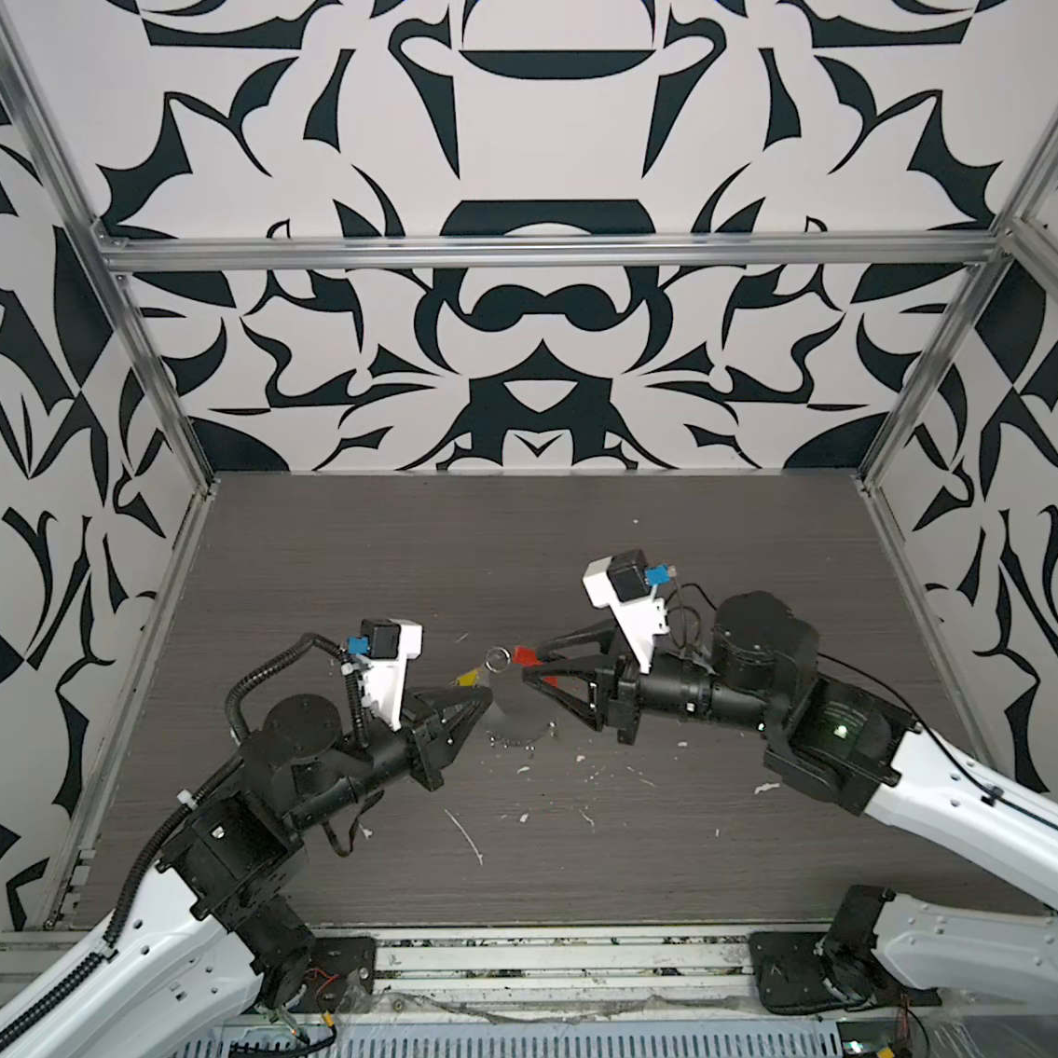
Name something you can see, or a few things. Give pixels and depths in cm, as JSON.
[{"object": "white slotted cable duct", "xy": [687, 1046], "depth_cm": 71.4}, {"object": "small circuit board green led", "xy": [878, 1055], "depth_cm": 70.9}]
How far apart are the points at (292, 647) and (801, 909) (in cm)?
66.7
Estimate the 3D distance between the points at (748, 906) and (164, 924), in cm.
61.5
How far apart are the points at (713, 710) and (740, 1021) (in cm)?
40.6
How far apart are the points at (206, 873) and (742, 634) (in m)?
0.420
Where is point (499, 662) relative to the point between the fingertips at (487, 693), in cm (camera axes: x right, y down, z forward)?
1.1, -2.9, 0.0
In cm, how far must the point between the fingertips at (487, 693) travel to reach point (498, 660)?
3.3
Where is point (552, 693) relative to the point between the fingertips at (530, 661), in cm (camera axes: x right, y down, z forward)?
1.7, 2.4, -2.3
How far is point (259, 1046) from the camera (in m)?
0.738
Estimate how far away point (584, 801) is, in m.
0.878
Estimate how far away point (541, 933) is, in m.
0.783
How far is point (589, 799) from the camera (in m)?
0.879
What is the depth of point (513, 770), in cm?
89.7
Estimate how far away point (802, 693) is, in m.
0.520
